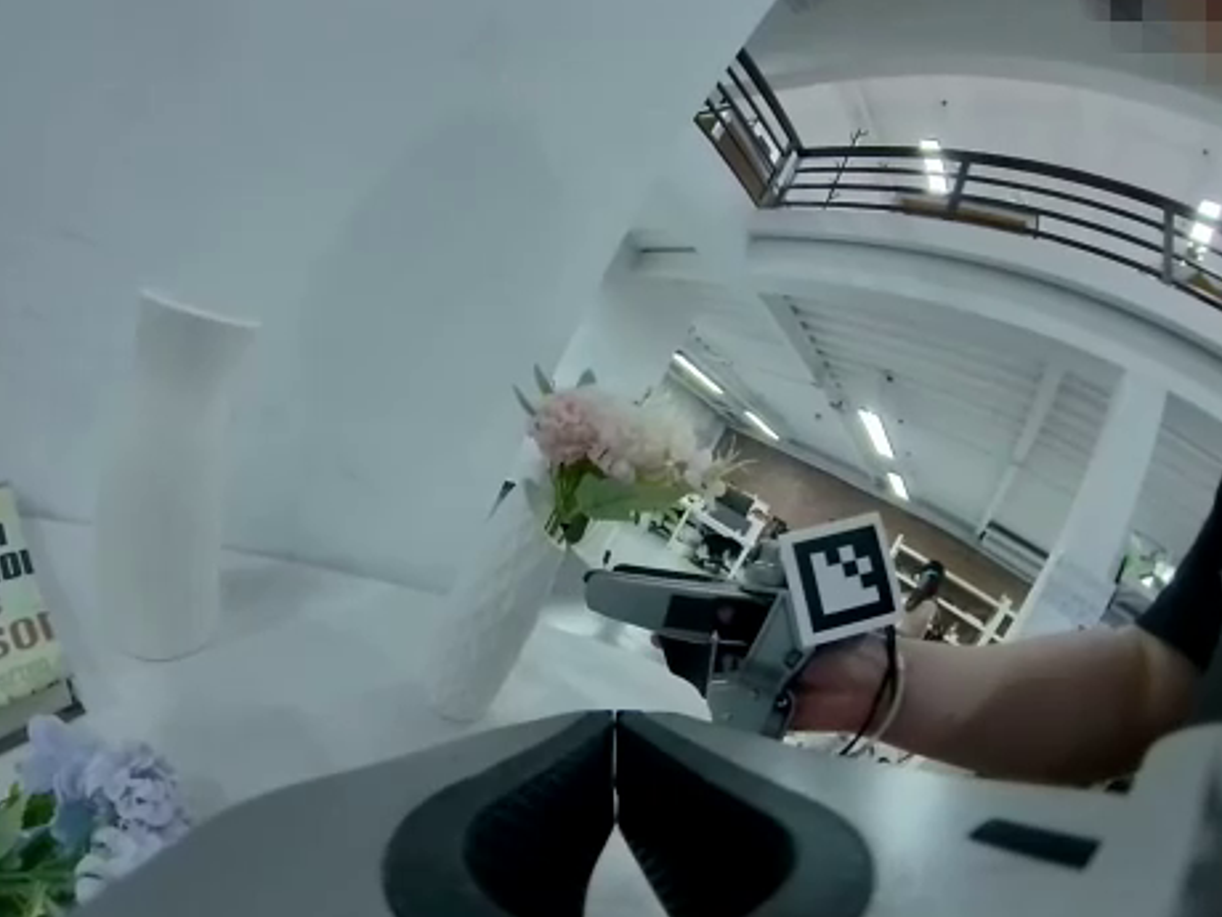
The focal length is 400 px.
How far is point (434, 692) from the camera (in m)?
0.30
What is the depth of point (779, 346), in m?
3.64
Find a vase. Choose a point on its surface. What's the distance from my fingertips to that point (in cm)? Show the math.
Where the fingertips would meet: at (630, 693), depth ≈ 11.0 cm
Vase: at (487, 617), depth ≈ 28.4 cm
Forward = object depth - fingertip depth = 28.4 - 11.0 = 17.4 cm
Right of the fingertips ≈ -9.4 cm
Down from the fingertips ≈ 2.6 cm
Straight-line distance = sqrt(forward^2 + right^2 + down^2) = sqrt(17.4^2 + (-9.4)^2 + 2.6^2) = 19.9 cm
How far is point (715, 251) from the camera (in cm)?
251.4
